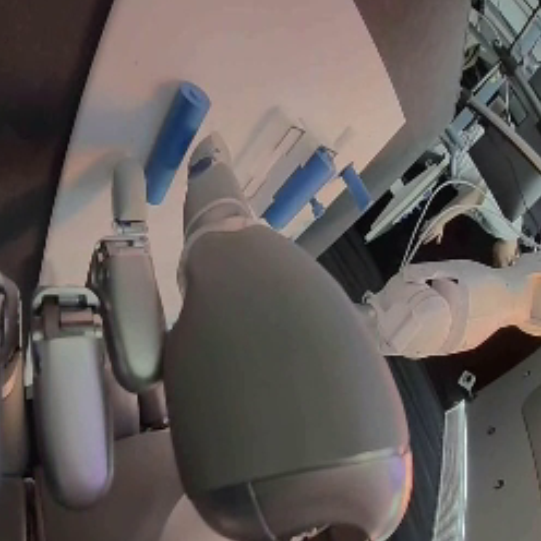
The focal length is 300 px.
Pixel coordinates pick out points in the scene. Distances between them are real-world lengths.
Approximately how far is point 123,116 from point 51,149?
1.25 inches

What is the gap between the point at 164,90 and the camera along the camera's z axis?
104 millimetres

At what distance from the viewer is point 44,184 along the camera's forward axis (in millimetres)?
97

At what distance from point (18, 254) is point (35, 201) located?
0.034 metres

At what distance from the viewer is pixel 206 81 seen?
115 millimetres

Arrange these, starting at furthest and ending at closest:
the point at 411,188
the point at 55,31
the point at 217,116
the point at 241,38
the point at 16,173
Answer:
the point at 411,188, the point at 217,116, the point at 241,38, the point at 16,173, the point at 55,31

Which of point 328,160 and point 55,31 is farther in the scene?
point 328,160

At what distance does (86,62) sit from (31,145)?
1.37 inches

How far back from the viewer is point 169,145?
0.383ft

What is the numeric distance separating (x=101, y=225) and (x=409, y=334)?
42.4 centimetres

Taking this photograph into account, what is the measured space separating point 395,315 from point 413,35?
31.2 cm

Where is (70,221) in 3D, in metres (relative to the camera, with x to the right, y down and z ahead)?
(-0.097, -0.019, 0.119)

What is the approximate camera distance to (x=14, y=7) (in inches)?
1.79

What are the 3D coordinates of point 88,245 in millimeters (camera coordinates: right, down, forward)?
(-102, -11, 142)

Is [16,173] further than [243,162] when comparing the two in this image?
No

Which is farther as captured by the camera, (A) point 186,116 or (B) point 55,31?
(A) point 186,116

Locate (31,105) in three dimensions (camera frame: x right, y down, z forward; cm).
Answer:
(-7.9, -4.7, 7.0)

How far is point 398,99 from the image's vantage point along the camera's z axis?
29.3 cm

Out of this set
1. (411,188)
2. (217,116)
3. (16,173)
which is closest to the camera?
(16,173)

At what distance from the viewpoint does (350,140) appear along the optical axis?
0.873ft

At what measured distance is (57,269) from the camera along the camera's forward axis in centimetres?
13.8

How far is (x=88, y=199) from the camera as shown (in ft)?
0.385
